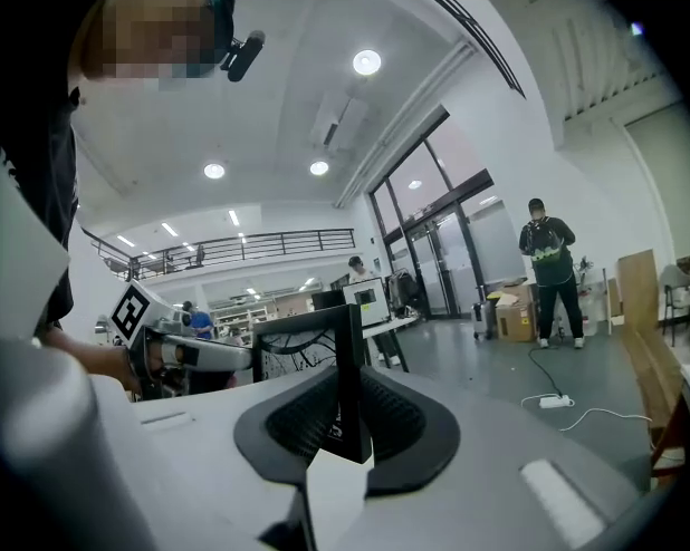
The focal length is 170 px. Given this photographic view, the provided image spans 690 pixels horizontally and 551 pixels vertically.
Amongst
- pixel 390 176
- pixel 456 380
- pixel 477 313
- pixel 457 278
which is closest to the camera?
pixel 456 380

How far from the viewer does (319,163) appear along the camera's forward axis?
4315 mm

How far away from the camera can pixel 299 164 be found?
15.622 ft

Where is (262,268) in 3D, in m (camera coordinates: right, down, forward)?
(-2.493, -0.232, 4.864)

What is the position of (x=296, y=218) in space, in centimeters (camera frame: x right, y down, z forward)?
(-173.8, -206.6, 580.1)

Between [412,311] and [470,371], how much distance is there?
2558 millimetres

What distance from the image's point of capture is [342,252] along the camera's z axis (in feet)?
19.156

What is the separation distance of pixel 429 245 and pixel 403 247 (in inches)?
34.86

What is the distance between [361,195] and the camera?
18.382 ft

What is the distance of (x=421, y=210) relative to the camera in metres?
3.793

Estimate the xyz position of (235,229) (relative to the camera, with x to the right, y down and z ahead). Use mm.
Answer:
(-3743, -1603, 5118)

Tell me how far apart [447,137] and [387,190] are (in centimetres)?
226.1

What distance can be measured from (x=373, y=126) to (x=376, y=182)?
1.678m

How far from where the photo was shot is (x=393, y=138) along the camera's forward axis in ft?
11.711

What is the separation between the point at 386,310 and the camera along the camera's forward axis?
166.0 centimetres

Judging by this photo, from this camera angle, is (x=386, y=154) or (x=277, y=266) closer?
(x=386, y=154)

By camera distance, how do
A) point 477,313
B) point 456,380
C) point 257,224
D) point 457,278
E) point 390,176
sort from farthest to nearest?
point 257,224, point 390,176, point 457,278, point 477,313, point 456,380

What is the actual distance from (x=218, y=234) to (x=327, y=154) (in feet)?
14.474

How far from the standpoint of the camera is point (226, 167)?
384.8 cm

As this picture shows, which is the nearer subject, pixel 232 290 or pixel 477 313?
pixel 477 313

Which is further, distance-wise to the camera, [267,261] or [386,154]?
[267,261]

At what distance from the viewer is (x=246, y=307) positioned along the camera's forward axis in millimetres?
5279

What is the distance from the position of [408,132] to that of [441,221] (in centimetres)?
229.1
